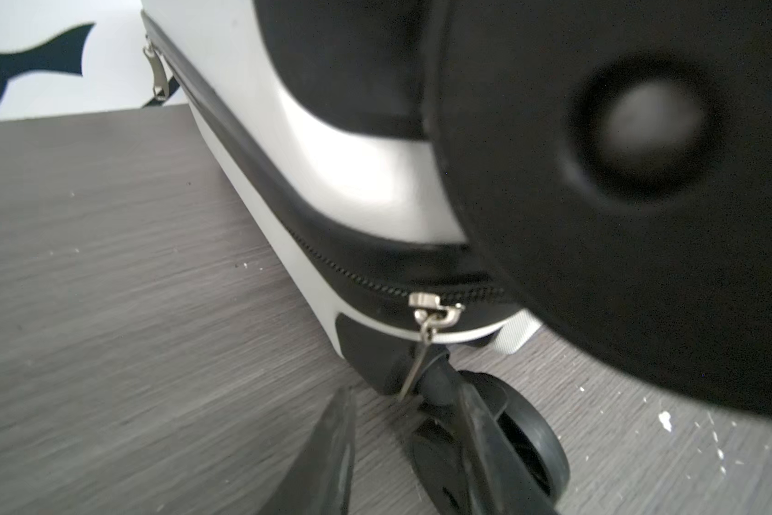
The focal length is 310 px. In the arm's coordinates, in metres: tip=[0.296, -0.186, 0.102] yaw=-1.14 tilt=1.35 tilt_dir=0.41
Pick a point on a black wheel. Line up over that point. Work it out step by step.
Black wheel: at (527, 431)
Spot straight below the gripper: (378, 491)
Gap right in the picture ≈ 0.054 m
Gap up in the picture ≈ 0.006 m
Picture right, in the arm's axes = (cos(yaw), sin(yaw)) = (cos(-1.14), sin(-1.14)) = (0.418, -0.909)
Picture up, in the arm's axes = (-sin(yaw), cos(yaw)) = (0.909, 0.418)
Move = gap right × picture right + gap up × picture up = 0.054 × (0.418, -0.909) + 0.006 × (0.909, 0.418) = (0.028, -0.047) m
Target = tip + move = (0.296, -0.186) + (0.028, -0.047) = (0.324, -0.233) m
Length of the move = √(0.028² + (-0.047)²) = 0.055 m
Lined up before moving (within 0.02 m)? 0.055 ≥ 0.02, so no
